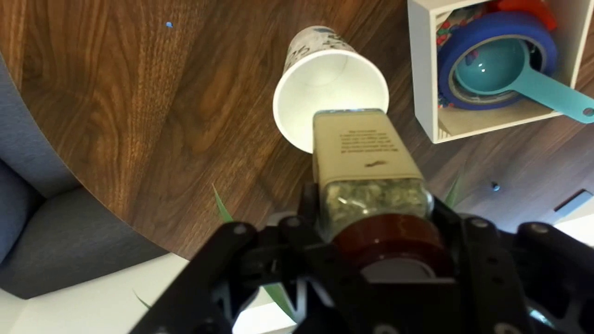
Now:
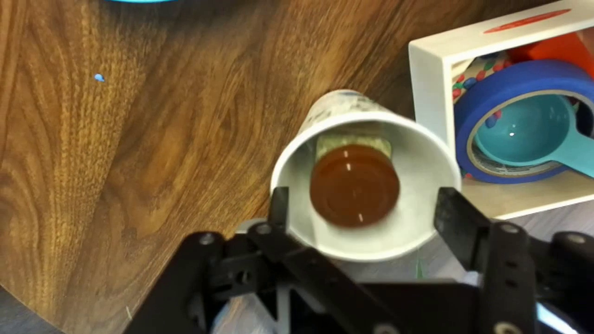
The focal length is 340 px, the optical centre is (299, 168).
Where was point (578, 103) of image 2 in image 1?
[533, 45]
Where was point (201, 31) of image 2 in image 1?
out of view
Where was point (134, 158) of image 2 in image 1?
[193, 90]
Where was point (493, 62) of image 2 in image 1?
[474, 12]
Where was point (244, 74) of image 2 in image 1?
[279, 22]
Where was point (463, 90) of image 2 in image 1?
[449, 34]
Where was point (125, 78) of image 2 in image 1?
[189, 25]
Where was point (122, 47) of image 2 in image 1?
[187, 0]
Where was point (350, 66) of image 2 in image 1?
[361, 15]
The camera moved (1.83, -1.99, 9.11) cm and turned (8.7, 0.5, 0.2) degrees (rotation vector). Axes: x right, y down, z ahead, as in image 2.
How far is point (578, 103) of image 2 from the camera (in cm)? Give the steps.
Same point in image 1: (533, 45)
Lens distortion: small
Without the rotation = (533, 45) rotated by (-8.7, -0.5, -0.2) degrees = (519, 101)
Shift in x = 519 − 578 = -59 px
Pixels from centre = 519 − 299 = 220 px
Depth = (focal length × move right − pixels from centre × move ahead) ÷ shift = (340 × 1.83 − 220 × 9.11) ÷ (-59) = (622.2 − 2004.2) ÷ (-59) = -1382 ÷ (-59) = 23.4 cm
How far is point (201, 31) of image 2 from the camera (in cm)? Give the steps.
Same point in image 1: out of view, so can't triangulate
Estimated depth ≈ 23.6 cm
